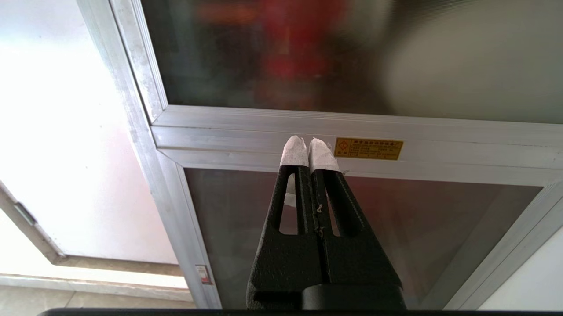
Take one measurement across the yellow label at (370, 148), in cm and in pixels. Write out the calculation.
Physical size ≈ 9.4 cm
Edge pixels: (334, 146), (401, 150)
Apparent size = √((401 - 334)² + (150 - 146)²) = 67 px
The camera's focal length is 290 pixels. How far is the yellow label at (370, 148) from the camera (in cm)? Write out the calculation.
Distance from the camera = focal length · physical size / apparent size = 290 · 9.4 / 67 = 40.7 cm
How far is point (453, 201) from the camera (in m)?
0.453
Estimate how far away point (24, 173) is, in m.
0.811
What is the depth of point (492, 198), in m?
0.441
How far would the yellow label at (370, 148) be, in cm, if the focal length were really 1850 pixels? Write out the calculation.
Distance from the camera = focal length · physical size / apparent size = 1850 · 9.4 / 67 = 259.6 cm
